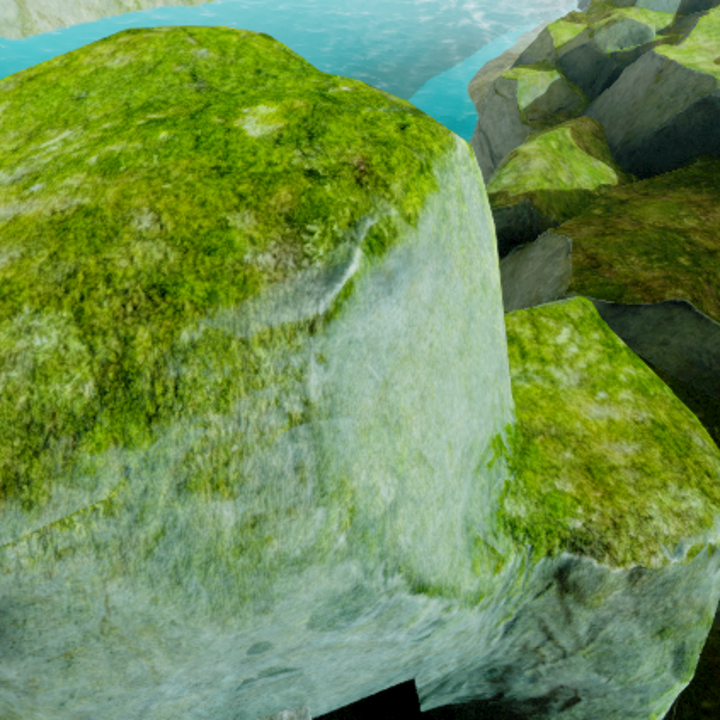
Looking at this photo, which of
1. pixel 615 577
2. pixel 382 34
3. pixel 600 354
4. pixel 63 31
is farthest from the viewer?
pixel 382 34

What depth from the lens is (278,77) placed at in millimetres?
2511

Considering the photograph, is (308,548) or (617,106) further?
(617,106)

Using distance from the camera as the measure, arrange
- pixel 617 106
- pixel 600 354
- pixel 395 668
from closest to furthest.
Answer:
pixel 395 668, pixel 600 354, pixel 617 106

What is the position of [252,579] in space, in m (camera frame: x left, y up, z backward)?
(0.33, -0.66, -1.64)

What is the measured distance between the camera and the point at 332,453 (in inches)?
64.4

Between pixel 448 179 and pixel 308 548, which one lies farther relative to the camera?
pixel 448 179

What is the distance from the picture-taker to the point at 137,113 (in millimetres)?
2186

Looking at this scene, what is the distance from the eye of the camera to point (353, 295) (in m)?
1.60

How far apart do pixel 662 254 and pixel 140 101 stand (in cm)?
1130

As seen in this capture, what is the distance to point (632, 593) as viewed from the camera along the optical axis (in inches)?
112

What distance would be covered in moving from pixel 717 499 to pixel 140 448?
2869 millimetres

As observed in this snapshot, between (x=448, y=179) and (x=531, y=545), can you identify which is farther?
(x=531, y=545)

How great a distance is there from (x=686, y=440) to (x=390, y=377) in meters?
2.18

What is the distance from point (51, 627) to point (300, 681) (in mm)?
1088

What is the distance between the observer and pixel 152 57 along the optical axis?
102 inches

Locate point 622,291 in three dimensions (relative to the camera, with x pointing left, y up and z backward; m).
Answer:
(-4.74, 1.27, -10.63)

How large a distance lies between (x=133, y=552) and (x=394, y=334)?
1028 mm

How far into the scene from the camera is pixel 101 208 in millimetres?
1657

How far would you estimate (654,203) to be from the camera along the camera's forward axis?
13233 millimetres

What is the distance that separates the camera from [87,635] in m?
1.51

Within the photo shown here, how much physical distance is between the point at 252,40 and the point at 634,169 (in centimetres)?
1628

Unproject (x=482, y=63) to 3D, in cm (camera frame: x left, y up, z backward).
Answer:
(-698, 1733, -3240)
